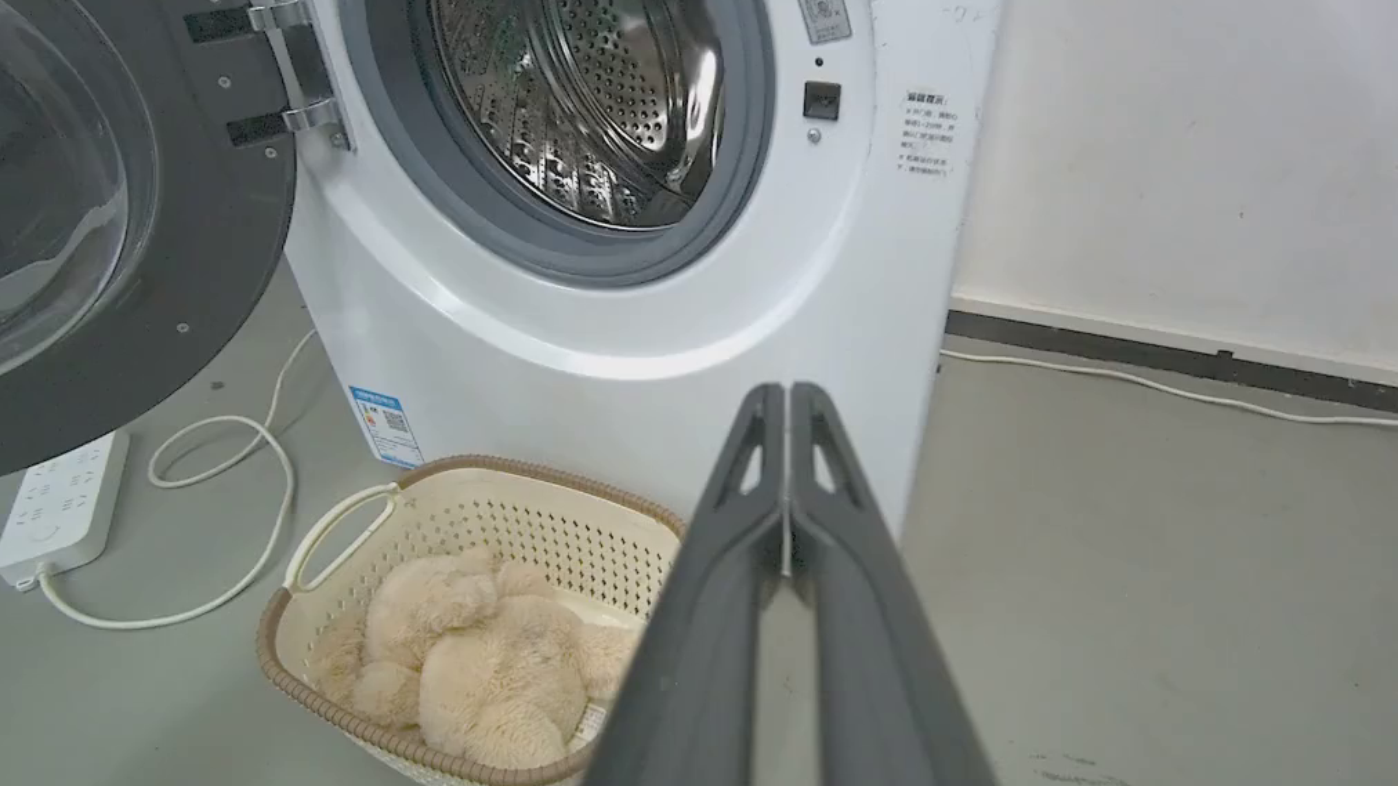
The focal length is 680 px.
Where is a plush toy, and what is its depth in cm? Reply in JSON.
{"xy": [488, 665], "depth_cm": 50.4}
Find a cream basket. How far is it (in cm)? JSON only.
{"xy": [556, 520], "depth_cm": 62.8}
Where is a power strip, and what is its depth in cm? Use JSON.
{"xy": [58, 524], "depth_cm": 71.2}
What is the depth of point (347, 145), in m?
0.559
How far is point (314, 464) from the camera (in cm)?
82.7
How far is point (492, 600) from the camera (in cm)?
51.6
